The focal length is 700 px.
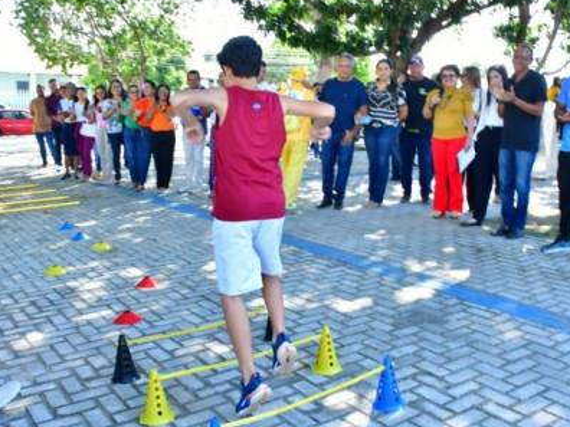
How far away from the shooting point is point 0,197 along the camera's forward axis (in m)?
12.7

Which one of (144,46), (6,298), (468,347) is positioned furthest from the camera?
(144,46)

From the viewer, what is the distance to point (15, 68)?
211ft

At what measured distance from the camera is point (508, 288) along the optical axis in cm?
636

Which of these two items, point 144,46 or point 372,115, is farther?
point 144,46

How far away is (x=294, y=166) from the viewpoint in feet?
32.8

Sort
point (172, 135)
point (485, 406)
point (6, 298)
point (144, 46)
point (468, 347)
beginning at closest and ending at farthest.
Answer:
point (485, 406) < point (468, 347) < point (6, 298) < point (172, 135) < point (144, 46)

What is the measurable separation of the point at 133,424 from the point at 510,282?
13.2 ft

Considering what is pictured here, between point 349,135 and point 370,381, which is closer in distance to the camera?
point 370,381

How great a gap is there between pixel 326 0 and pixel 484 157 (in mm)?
8131

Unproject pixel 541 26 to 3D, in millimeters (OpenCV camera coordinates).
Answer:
(7044, -5125, 19331)

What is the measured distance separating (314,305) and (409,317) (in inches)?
32.3

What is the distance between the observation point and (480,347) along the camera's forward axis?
4943 millimetres

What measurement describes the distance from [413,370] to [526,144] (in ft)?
14.7

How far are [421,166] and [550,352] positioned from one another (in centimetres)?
654

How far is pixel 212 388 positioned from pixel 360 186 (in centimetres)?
929

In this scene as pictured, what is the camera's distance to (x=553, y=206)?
1061 cm

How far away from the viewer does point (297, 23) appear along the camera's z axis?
1471 cm

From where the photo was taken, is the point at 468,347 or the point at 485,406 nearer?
the point at 485,406

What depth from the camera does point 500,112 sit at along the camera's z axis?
8.50 m

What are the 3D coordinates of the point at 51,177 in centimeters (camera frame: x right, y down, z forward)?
(-520, -80, 1569)

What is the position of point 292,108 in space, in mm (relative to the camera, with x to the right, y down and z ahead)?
(47, -618, 4154)

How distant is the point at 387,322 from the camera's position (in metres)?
5.47
